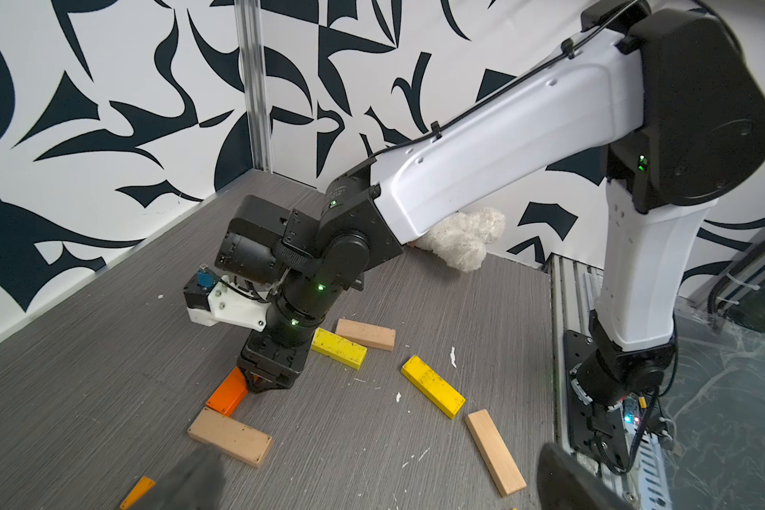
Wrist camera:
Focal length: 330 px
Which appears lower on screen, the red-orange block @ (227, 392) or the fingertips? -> the fingertips
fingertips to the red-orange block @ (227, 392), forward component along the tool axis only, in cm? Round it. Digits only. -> 24
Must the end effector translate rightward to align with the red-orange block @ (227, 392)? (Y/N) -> N
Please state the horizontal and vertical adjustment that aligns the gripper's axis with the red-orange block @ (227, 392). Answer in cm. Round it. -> 18 left, 21 down
